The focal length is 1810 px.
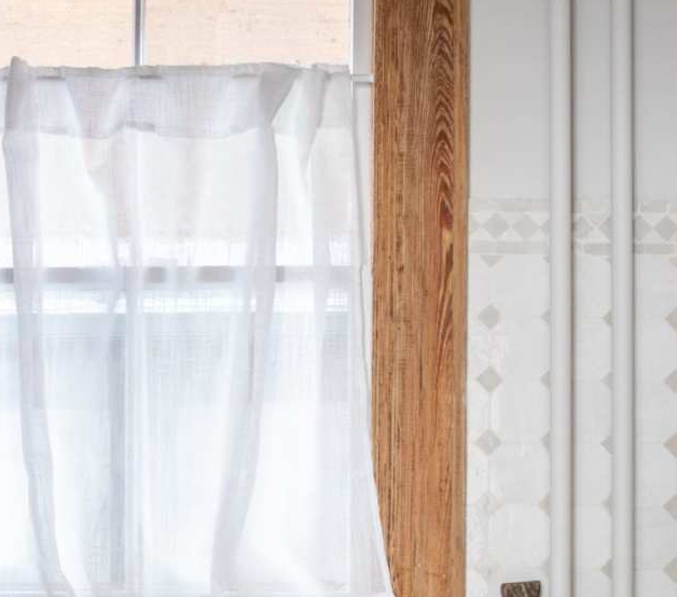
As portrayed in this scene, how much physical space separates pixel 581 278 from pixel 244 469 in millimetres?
648

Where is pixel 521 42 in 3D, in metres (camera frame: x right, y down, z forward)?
(0.31, -0.43, 3.05)

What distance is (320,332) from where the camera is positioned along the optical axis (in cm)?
296

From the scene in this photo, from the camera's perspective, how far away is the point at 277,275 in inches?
117

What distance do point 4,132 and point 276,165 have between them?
0.45 meters

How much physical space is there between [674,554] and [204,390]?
82 centimetres

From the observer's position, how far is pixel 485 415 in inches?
118

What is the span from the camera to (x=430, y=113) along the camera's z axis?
120 inches

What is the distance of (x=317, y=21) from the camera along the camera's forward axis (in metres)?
3.15

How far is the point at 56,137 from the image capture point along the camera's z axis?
300 cm

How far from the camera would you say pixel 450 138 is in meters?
3.03

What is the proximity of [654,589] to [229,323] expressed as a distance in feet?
2.71

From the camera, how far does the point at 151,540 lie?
9.59 feet

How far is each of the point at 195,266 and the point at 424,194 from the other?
40 centimetres

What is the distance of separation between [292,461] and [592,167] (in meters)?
0.70

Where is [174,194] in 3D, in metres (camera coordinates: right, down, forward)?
(-0.27, -0.17, 2.98)

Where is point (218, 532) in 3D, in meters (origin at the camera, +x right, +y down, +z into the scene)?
(-0.19, 0.38, 2.89)

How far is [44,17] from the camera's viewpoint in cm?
315
